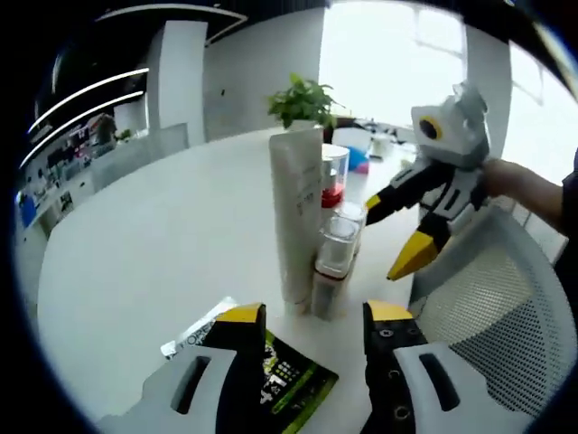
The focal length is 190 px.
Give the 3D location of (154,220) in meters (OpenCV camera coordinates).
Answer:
(-0.346, -0.006, 0.330)

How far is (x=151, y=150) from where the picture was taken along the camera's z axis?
3.722ft

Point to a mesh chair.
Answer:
(492, 298)

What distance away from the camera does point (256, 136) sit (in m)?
1.10

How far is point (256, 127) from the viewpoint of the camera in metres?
2.44

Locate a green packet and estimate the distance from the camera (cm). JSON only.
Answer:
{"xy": [289, 384], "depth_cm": 13.1}

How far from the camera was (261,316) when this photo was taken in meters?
0.09

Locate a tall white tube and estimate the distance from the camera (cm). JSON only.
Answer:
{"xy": [296, 217], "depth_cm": 12.2}

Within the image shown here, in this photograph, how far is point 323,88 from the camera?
0.81m

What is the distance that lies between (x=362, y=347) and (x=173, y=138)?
1980 mm

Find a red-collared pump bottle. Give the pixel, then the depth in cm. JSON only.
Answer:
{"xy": [333, 177], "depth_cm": 16.1}

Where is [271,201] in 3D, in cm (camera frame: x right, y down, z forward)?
(-8.1, -4.8, 41.3)

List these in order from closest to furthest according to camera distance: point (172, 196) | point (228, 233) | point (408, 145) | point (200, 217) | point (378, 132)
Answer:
point (228, 233) → point (200, 217) → point (172, 196) → point (378, 132) → point (408, 145)

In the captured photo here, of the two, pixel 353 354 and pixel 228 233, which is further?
pixel 228 233

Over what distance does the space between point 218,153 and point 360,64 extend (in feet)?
6.28

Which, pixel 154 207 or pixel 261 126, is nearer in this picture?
pixel 154 207

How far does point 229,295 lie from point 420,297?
0.873ft

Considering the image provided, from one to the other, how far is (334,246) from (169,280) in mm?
244

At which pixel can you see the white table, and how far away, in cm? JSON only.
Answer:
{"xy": [144, 235], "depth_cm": 28.5}

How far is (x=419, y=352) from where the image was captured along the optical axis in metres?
0.06

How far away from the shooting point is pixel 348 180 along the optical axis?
1.746ft

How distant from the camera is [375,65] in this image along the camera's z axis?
147.6 centimetres
